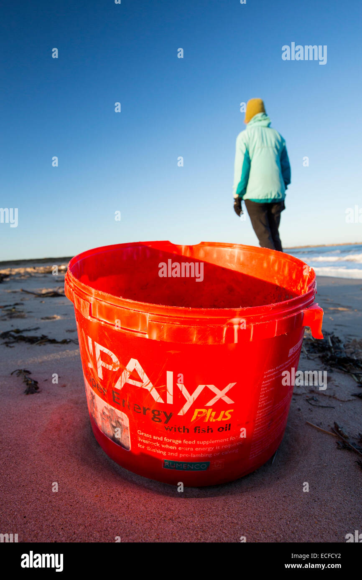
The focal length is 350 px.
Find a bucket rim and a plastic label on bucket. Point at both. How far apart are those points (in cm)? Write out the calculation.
Bucket rim: pixel (193, 311), depth ≈ 46.6 cm
Plastic label on bucket: pixel (187, 409), depth ≈ 51.2 cm
Gap across the image ≈ 14.7 cm
Depth gap = 51.2 - 46.6 = 4.6 cm
Distance = √(gap across the image² + depth gap²) = √(14.7² + 4.6²) = 15.4 cm
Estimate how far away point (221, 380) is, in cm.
50.1
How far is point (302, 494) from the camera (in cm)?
57.3
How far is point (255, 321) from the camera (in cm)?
47.7
